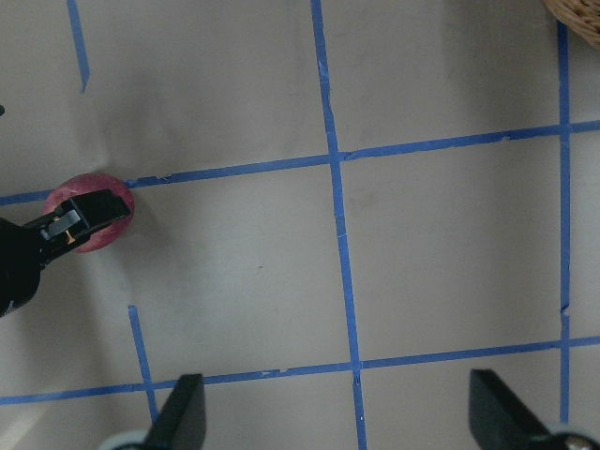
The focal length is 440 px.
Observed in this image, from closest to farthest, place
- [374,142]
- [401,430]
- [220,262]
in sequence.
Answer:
1. [374,142]
2. [220,262]
3. [401,430]

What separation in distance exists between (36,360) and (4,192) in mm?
201

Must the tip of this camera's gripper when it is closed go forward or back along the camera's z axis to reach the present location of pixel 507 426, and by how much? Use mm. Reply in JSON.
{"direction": "back", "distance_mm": 43}

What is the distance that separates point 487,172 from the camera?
0.46 metres

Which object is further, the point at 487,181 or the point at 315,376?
the point at 315,376

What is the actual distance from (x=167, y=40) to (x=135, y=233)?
20.5 centimetres

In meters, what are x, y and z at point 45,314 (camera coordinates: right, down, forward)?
(-0.297, 0.104, 0.503)

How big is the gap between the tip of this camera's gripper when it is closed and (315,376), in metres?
0.37

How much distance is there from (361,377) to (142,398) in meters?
0.26

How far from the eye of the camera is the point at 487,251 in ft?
1.55

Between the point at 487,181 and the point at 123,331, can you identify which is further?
the point at 123,331

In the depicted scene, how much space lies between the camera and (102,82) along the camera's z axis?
44.8cm

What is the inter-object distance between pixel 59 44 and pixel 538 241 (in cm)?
54.1

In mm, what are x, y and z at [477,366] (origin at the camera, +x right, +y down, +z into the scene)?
(202, 162, 500)

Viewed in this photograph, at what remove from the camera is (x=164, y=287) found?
49.2 centimetres

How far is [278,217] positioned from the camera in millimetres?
471

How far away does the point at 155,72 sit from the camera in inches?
17.50

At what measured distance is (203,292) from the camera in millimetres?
491

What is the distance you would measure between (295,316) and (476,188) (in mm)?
240

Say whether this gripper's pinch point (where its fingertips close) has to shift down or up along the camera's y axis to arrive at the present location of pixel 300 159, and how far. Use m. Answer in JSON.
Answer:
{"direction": "up", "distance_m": 0.126}

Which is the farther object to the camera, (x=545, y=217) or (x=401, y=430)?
(x=401, y=430)

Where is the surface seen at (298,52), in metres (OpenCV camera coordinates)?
(-0.003, -0.173, 0.437)

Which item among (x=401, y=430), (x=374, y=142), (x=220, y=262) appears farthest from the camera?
(x=401, y=430)

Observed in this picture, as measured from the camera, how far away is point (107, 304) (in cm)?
49.8

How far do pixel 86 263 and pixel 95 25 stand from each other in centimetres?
25.2

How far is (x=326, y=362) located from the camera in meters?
0.51

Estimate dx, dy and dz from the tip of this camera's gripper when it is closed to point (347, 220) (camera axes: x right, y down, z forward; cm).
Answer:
(3.7, -6.2, 31.0)
